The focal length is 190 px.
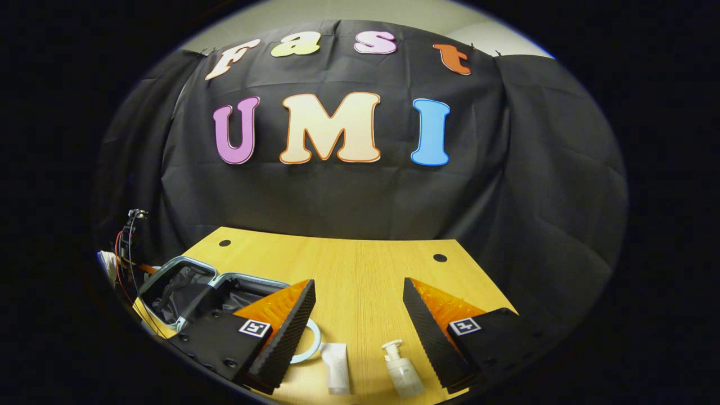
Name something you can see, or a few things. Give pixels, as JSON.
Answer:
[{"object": "small stand", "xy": [126, 242]}, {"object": "white pump bottle", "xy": [402, 371]}, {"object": "open suitcase", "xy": [185, 287]}, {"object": "white tube", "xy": [337, 365]}]

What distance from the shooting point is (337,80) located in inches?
20.48

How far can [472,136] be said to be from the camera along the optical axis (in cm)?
60.7

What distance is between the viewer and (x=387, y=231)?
0.74m

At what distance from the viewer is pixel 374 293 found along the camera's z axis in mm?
441

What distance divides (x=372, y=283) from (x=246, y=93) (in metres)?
0.95

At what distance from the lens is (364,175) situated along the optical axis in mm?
655

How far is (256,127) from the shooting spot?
21.72 inches

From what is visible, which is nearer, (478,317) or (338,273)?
(478,317)

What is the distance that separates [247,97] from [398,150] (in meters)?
0.69

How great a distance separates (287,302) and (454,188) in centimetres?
75.6

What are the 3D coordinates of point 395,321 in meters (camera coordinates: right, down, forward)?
(0.085, 0.311, 0.345)

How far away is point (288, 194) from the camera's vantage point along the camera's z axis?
0.66m

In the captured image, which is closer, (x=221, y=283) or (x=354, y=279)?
(x=221, y=283)

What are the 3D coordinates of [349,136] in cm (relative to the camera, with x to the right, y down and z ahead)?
(-3.8, -29.1, 59.9)

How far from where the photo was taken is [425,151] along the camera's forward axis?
62.8cm

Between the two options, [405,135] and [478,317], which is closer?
[478,317]

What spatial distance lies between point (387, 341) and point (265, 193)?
0.70 m
